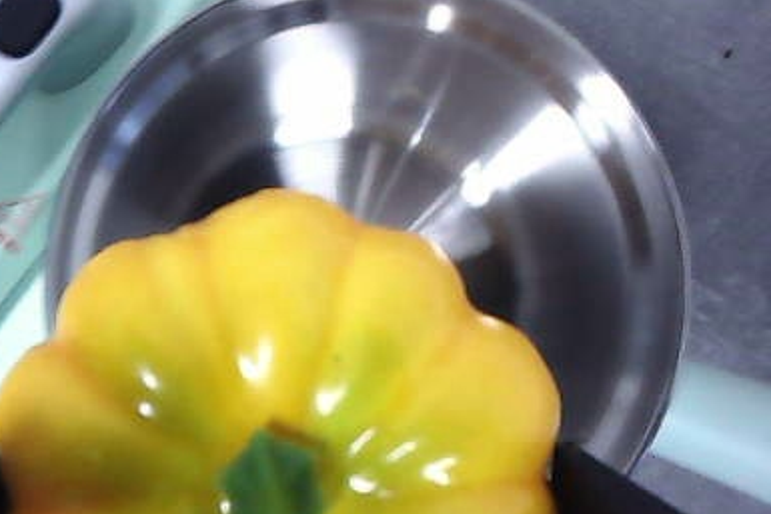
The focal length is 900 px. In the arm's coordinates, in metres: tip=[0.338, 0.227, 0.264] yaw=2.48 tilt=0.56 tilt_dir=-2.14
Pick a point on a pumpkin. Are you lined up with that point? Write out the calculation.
Pumpkin: pixel (279, 477)
Where the gripper would land: (281, 479)
Gap right in the picture: about 0.001 m
Gap up in the picture: about 0.001 m
Picture right, in the arm's axes = (cos(yaw), sin(yaw)) = (cos(2.48), sin(2.48)) = (-0.789, 0.614)
Picture up, in the arm's axes = (-sin(yaw), cos(yaw)) = (-0.614, -0.789)
Move = gap right * picture right + gap up * picture up = 0.001 * (-0.789, 0.614) + 0.001 * (-0.614, -0.789) = (-0.001, 0.000) m
New position = tip + move = (0.338, 0.227) + (-0.001, 0.000) = (0.337, 0.227) m
Distance to move = sqrt((-0.001)^2 + 0.000^2) = 0.001 m
Lined up (within 0.02 m)? 0.001 < 0.02, so yes
